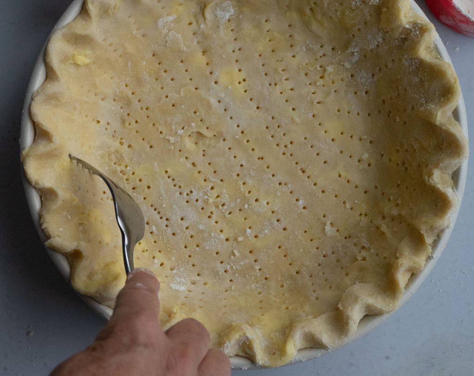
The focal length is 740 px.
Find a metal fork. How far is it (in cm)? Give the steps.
Location: (122, 216)
Endpoints: (70, 154), (133, 269)
Apparent size = sqrt((133 - 70)^2 + (269 - 154)^2) = 131 px
Real size: about 7.8 cm
Distance = focal length * real size / apparent size = 740 * 7.8 / 131 = 44.1 cm
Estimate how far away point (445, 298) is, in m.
0.530
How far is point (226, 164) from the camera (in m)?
0.502
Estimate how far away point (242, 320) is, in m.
0.466
